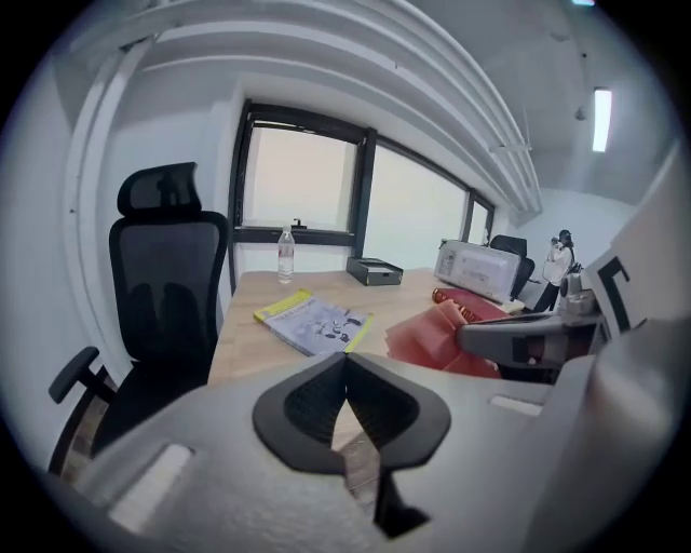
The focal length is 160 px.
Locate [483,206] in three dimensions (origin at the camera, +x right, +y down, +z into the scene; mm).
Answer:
(2163, -1048, 2014)

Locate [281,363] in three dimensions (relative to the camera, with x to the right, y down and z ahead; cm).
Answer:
(-11.8, 16.6, 26.7)

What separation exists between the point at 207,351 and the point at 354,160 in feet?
4.816

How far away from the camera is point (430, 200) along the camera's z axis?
5.118ft

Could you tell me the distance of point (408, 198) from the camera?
143.4cm

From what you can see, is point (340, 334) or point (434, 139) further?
point (434, 139)

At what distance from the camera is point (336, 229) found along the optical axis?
4.132 feet

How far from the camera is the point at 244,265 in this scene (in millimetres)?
1029

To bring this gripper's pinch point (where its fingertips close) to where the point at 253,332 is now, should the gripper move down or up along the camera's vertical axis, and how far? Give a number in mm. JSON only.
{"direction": "down", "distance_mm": 83}

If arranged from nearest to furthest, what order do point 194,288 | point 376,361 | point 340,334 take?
point 376,361 → point 340,334 → point 194,288

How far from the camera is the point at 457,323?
14.7cm

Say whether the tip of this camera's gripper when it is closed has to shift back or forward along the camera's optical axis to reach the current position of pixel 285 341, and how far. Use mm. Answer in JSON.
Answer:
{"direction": "forward", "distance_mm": 208}

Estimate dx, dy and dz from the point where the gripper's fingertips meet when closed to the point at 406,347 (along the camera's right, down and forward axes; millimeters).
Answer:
(62, 32, 63)

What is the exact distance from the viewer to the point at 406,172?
1.349 meters

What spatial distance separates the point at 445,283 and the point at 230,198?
4.537 ft

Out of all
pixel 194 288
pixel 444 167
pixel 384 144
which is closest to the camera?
pixel 194 288

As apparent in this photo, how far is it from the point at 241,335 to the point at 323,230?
0.991m

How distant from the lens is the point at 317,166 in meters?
1.051

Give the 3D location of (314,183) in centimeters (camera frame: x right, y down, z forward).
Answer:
(-22.3, -65.4, 108.3)

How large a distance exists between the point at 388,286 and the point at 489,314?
425mm

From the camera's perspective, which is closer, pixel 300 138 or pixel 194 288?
pixel 194 288

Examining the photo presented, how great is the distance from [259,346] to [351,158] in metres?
1.354

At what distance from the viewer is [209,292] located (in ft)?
1.447

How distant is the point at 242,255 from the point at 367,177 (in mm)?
1066

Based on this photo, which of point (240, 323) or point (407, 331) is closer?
point (407, 331)

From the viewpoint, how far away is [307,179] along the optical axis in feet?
3.459

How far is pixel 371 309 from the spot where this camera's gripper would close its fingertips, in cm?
41.4
